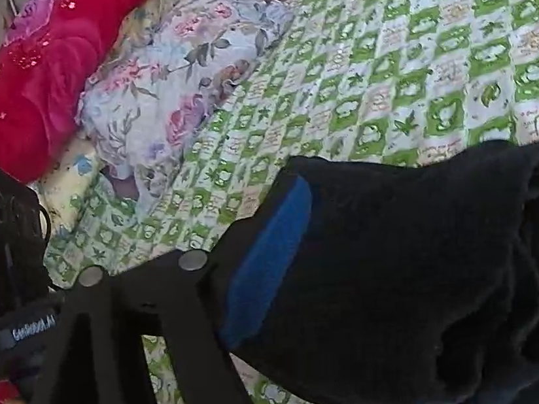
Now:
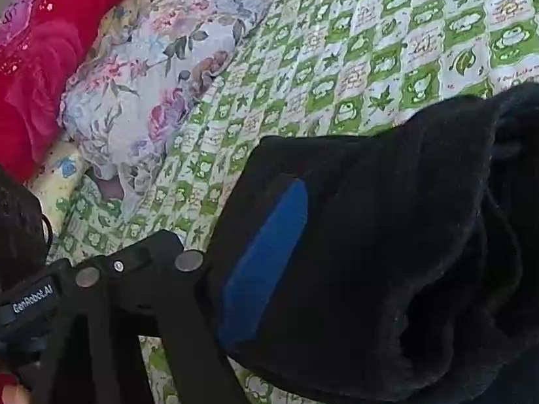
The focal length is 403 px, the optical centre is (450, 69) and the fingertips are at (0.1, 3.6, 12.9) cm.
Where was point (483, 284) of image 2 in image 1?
[510, 316]
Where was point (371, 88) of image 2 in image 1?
[396, 112]
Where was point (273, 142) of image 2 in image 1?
[301, 164]
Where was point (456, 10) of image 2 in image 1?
[481, 40]
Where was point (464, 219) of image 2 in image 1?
[497, 261]
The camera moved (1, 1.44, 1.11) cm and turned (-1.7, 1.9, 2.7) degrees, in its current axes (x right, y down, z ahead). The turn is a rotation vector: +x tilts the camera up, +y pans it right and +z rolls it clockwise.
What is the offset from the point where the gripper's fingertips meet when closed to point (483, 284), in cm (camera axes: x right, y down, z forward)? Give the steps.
Same point in image 1: (510, 316)
Lens distortion: too large to triangulate
Depth ≈ 11.7 cm
Right of the camera ≈ 1.1 cm
Down from the camera ≈ 7.0 cm
From the fingertips = (right, down, depth) - fingertips = (1.1, 7.0, 11.7) - (0.1, 3.6, 12.9) = (1.0, 3.4, -1.2) cm
Is that point where the fingertips would close? no
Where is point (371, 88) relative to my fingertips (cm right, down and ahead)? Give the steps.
Same point in image 1: (396, 112)
Lens distortion: small
Corrected for the turn = (396, 112) rotated by (1.7, -1.9, -2.7) degrees = (384, 103)
Parallax in y = 103 - 88 = 15 px
Pixels from centre = 103 - 69 = 34 px
Depth = (focal length * move down - pixels from centre * move ahead) / parallax = (403 * 1.44 - 34 * 1.11) / 15 = (580.32 - 37.74) / 15 = 542.58 / 15 = 36.2 cm
Right of the camera = (x - centre x) * depth / focal length = (371 - 450) * 36.2 / 403 = -7.1 cm
Down from the camera = (y - centre y) * depth / focal length = (88 - 69) * 36.2 / 403 = 1.7 cm
From the fingertips = (right, down, depth) - fingertips = (-7.1, 1.7, 36.2) - (0.1, 3.6, 12.9) = (-7.2, -1.9, 23.3) cm
Is that point where the fingertips would close? no
